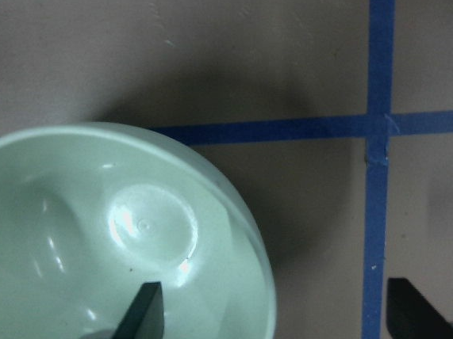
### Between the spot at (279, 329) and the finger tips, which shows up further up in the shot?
The finger tips are further up in the shot.

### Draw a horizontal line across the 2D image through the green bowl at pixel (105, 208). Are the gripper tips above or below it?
In the 2D image, the gripper tips are below the green bowl at pixel (105, 208).

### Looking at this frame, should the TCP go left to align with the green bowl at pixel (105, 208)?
Yep

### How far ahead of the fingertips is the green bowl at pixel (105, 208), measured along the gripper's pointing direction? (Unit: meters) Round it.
The green bowl at pixel (105, 208) is 0.03 meters ahead.

